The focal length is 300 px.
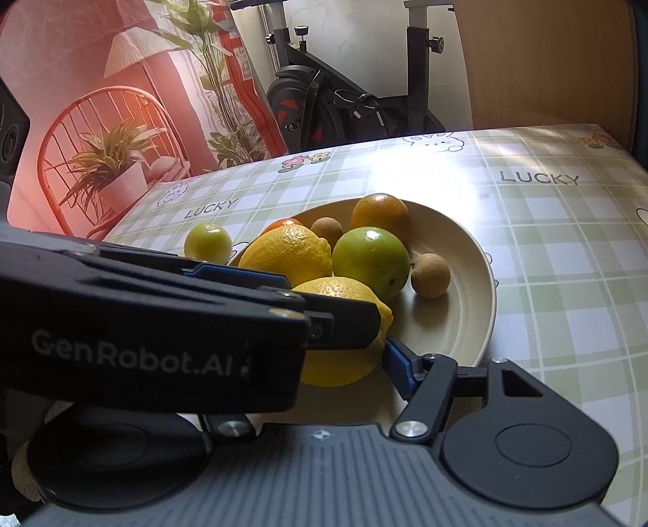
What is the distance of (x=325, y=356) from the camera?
0.114m

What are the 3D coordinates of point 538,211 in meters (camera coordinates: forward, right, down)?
(0.204, 0.182, -0.047)

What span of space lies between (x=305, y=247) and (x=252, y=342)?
0.388ft

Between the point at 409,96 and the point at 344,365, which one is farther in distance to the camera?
the point at 409,96

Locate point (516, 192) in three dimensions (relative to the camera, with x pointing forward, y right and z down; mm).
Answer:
(229, 177, -69)

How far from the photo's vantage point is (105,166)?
23.12 inches

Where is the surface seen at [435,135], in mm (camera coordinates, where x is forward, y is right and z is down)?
(360, 153, -177)

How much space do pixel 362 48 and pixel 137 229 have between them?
3.845ft

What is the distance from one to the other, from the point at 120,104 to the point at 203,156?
12.90 inches

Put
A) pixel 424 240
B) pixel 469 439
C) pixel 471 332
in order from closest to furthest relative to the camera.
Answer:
pixel 469 439 → pixel 471 332 → pixel 424 240

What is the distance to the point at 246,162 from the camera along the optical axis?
1.023m

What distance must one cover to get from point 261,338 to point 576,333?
177mm

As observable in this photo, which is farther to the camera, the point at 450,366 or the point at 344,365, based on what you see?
the point at 344,365

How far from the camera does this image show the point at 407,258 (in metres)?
0.174

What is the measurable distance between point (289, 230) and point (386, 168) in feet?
0.629

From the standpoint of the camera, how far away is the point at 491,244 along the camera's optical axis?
0.199 metres

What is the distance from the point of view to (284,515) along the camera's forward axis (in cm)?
3.5

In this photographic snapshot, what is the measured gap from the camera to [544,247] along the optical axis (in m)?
0.179

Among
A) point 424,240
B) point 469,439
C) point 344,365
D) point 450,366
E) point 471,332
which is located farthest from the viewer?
point 424,240

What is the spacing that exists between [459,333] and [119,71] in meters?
0.903

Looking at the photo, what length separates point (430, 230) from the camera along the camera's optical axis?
0.204 m

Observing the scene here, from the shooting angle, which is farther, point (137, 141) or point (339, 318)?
point (137, 141)

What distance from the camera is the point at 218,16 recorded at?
2.497 feet
